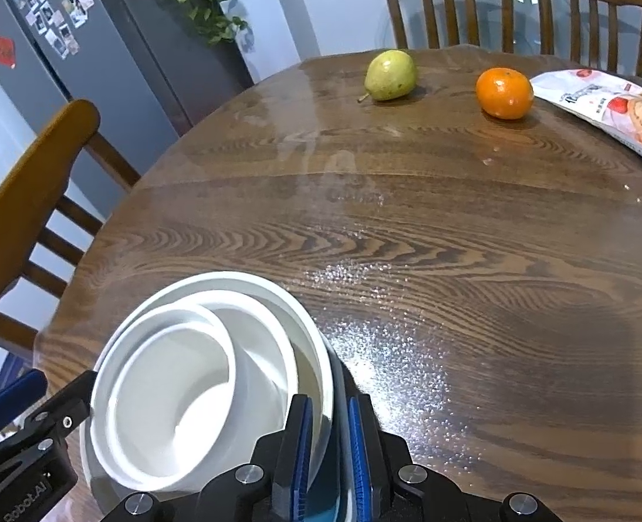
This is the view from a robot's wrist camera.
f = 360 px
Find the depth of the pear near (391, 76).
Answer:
35.6 cm.
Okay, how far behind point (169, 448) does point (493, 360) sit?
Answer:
2.6 cm.
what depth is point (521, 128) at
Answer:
30.8 cm.
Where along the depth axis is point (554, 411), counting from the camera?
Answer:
15.6 cm.
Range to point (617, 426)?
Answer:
13.6 cm.
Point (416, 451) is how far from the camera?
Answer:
16.7 cm.
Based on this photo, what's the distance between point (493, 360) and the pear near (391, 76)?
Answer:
31.2 cm.
